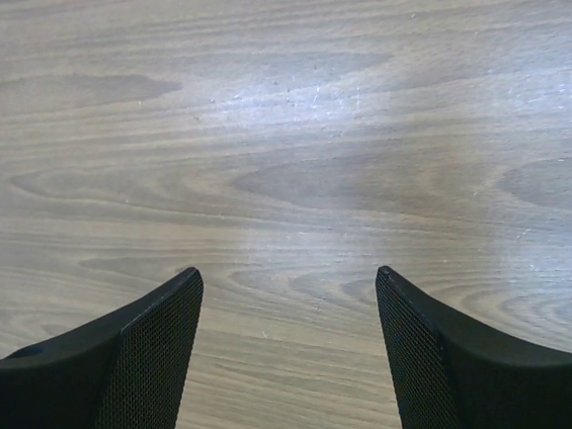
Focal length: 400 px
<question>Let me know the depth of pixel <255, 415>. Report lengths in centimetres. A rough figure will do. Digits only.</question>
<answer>30</answer>
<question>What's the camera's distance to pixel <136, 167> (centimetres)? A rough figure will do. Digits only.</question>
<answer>29</answer>
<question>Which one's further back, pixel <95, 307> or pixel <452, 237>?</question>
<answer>pixel <95, 307></answer>
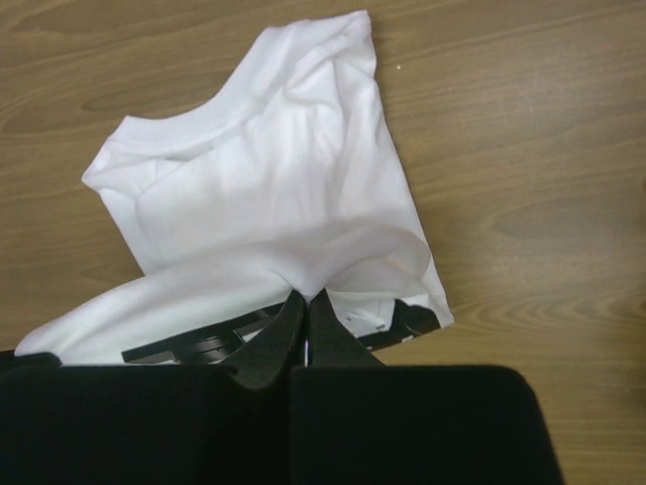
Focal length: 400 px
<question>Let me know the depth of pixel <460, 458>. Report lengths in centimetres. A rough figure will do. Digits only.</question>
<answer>3</answer>
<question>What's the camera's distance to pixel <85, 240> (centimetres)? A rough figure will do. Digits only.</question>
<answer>37</answer>
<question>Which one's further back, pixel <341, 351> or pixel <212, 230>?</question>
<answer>pixel <212, 230></answer>
